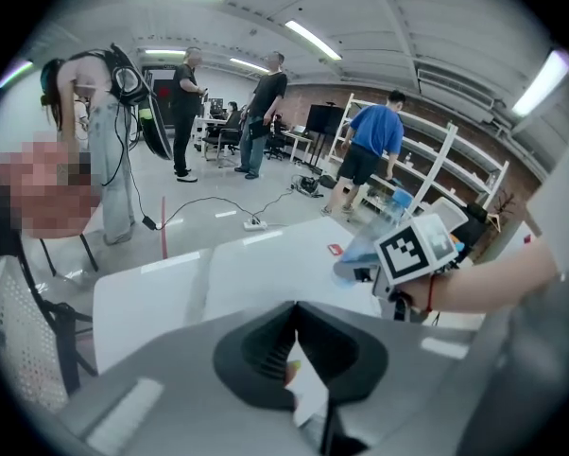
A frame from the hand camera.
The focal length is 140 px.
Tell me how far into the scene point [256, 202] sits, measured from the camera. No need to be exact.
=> Around 1.6 m
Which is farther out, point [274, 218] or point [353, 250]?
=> Point [274, 218]
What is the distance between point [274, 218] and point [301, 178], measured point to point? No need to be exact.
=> Around 1.3 m
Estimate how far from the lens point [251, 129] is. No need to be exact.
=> Around 1.6 m
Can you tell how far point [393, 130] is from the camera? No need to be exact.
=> Around 1.0 m
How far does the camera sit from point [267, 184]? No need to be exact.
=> Around 2.1 m
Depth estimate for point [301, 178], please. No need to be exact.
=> Around 2.4 m
